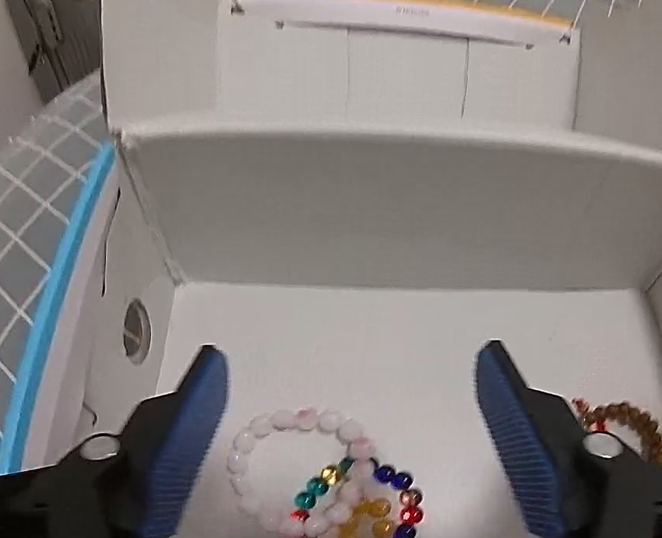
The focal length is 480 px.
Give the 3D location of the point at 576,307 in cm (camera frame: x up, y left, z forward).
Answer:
(-2.7, -16.1, 28.5)

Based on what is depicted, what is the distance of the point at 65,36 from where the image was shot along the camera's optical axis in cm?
52.8

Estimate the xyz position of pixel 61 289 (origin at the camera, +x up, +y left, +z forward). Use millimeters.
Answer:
(-9, 99, 156)

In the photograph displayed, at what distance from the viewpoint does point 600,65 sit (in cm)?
35.1

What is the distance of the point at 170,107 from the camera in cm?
26.4

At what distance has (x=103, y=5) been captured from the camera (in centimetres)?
17.6

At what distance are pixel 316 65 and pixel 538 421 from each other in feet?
1.236

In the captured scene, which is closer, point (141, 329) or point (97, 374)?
point (97, 374)

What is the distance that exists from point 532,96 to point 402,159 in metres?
0.271

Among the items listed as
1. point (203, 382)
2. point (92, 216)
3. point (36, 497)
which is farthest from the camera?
point (92, 216)

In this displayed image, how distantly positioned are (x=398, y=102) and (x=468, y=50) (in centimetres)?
8.3

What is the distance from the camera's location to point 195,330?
0.898 ft

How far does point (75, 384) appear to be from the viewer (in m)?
0.160

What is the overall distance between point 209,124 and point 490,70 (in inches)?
11.90

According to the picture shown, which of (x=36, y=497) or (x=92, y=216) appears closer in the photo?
(x=36, y=497)

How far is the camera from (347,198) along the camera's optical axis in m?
0.228

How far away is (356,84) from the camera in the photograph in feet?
1.307

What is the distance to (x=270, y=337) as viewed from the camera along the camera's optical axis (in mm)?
273

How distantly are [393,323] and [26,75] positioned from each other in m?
0.787

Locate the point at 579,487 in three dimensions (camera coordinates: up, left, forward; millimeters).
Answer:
(-38, -41, 67)

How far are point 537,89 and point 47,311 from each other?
1.399 feet

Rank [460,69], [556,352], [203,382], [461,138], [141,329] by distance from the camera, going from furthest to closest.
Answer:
[460,69] → [556,352] → [141,329] → [461,138] → [203,382]

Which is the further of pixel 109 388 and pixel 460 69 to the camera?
pixel 460 69
